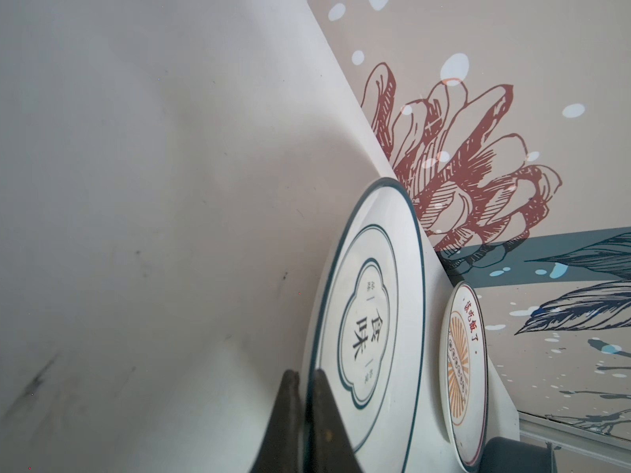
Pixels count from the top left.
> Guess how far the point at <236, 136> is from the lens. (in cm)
11.6 cm
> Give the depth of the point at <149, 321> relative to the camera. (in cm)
8.5 cm
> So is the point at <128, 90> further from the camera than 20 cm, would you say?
no
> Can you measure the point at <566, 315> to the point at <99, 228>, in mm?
496 mm
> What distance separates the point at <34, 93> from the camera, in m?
0.068 m
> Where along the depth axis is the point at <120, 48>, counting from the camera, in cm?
8.4 cm
